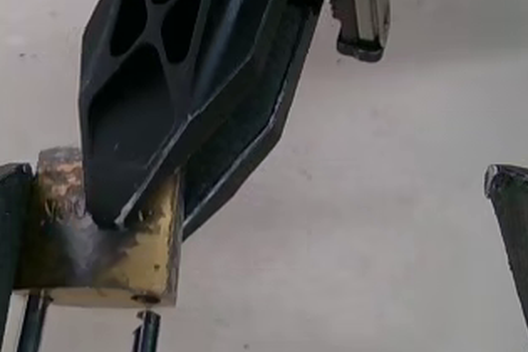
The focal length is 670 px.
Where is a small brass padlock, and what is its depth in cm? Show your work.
Location: (77, 264)
Endpoints: (26, 310), (156, 332)
Size in the image = √((156 - 26)² + (332 - 310)²) = 132 px
Real size ≈ 2.0 cm
Depth = focal length · real size / size in the image = 670 · 2.0 / 132 = 10.2 cm
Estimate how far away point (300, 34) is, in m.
0.12
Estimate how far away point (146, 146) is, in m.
0.09
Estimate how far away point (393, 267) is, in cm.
21.6
